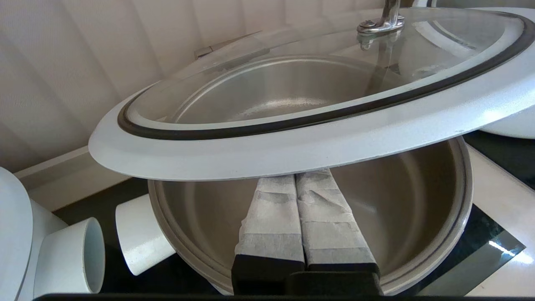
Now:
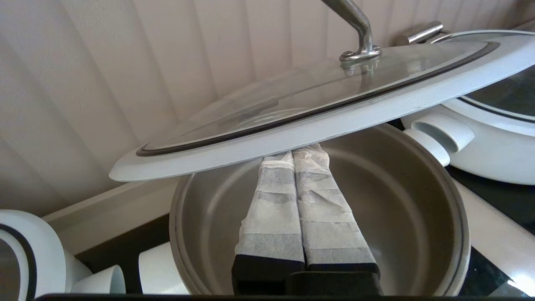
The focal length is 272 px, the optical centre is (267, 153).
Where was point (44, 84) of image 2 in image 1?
out of view
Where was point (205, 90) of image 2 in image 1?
[189, 35]
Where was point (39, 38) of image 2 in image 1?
out of view
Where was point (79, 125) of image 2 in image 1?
[46, 71]
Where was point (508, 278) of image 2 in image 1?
[503, 229]
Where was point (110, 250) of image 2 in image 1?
[90, 207]
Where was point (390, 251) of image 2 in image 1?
[386, 205]
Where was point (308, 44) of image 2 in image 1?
out of view
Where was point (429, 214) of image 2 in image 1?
[430, 165]
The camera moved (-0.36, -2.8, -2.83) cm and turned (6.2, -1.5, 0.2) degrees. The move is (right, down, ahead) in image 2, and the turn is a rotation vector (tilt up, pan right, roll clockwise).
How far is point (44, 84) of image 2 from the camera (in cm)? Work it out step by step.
Match in image 1: out of view, so can't triangulate
Depth by eye: about 36.2 cm
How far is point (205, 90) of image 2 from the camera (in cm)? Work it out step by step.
Match in image 1: (189, 35)
Lens distortion: small
With the camera's turn undone = (189, 35) rotated by (-6.2, 1.5, -0.2) degrees = (199, 69)
Disparity in y = 69 - 90 = -21 px
Pixels from centre = 69 - 153 = -84 px
Depth = (focal length * move down - pixels from centre * move ahead) / disparity = (272 * (-2.8) - (-84) * (-2.83)) / (-21) = (-761.6 - 237.72) / (-21) = -999.32 / (-21) = 47.6 cm
